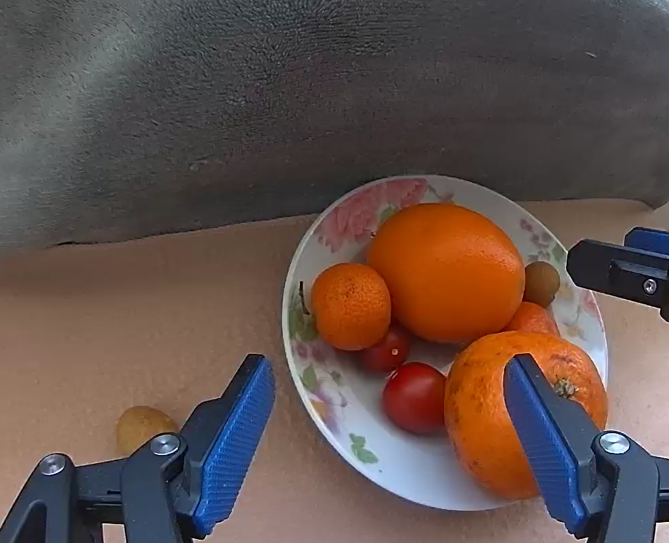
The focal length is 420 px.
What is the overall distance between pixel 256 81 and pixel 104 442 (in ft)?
0.529

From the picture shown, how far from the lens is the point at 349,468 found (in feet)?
0.574

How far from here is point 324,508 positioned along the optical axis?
16.3cm

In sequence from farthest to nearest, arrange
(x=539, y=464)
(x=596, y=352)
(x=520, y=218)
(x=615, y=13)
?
(x=520, y=218), (x=596, y=352), (x=615, y=13), (x=539, y=464)

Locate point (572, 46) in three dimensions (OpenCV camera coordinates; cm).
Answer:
(10.1, -9.8, 14.0)

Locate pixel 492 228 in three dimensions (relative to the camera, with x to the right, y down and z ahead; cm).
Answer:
(7.1, -1.9, 17.8)

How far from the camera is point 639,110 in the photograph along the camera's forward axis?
0.186 metres

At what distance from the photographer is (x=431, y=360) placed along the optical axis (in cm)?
19.7

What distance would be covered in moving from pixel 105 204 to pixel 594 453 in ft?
0.567

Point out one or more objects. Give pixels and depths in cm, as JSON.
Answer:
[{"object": "mandarin", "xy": [351, 304], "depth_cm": 16.0}, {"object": "floral plate", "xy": [398, 470], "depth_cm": 15.5}, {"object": "tomato", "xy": [413, 398], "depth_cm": 17.0}]

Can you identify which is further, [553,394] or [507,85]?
[507,85]

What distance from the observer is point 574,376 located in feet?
0.430

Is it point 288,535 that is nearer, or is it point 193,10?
point 193,10

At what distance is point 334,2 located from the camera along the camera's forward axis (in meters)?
0.105

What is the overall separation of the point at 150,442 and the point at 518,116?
20.1cm

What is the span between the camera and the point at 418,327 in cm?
18.2

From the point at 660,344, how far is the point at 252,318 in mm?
290

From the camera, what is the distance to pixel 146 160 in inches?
5.22
